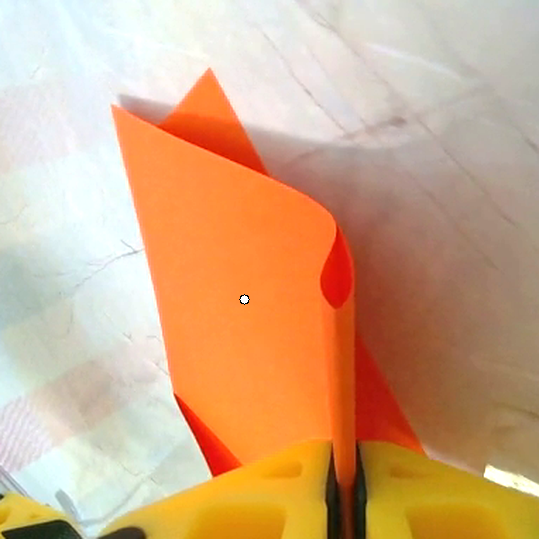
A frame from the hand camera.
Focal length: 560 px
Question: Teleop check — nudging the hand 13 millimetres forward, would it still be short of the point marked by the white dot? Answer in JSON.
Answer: {"estimate": true}

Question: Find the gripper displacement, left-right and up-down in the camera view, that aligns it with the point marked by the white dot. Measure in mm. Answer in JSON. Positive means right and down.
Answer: {"right_mm": -21, "down_mm": -14}

